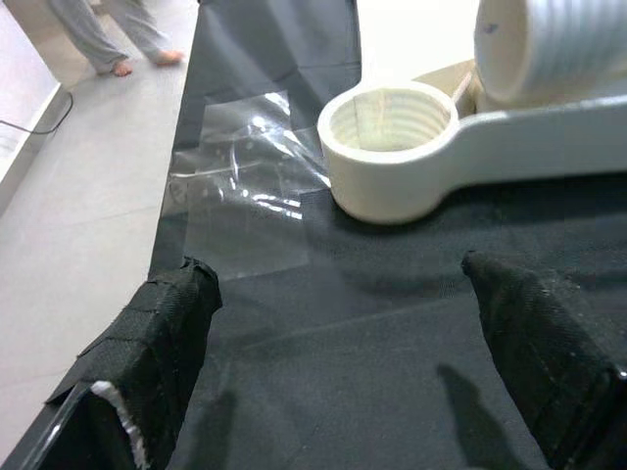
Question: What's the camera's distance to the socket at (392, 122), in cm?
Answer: 19.6 centimetres

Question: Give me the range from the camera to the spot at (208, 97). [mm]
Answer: 255 millimetres

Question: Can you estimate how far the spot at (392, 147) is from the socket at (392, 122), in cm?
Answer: 1.2 centimetres

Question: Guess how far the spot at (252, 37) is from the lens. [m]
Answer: 0.297 metres

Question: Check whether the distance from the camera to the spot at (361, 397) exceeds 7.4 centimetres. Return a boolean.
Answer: true

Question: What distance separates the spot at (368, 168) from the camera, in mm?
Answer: 163 millimetres

